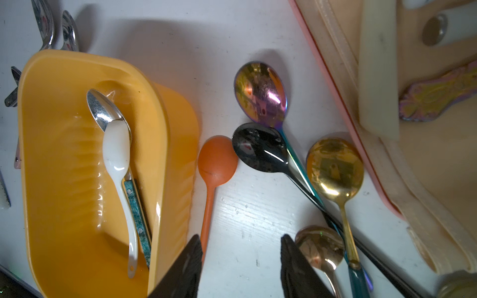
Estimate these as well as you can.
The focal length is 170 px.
(1) With the camera's rightward direction counted as positive, is the sideways correction the gripper needs to line up with the white spoon located at 115,149 positive or negative?
Solution: Negative
(2) Rotate the picture so its left edge becomes the top. Is the white spoon located at 115,149 now below or above the orange spoon located at 218,161?
Solution: Above
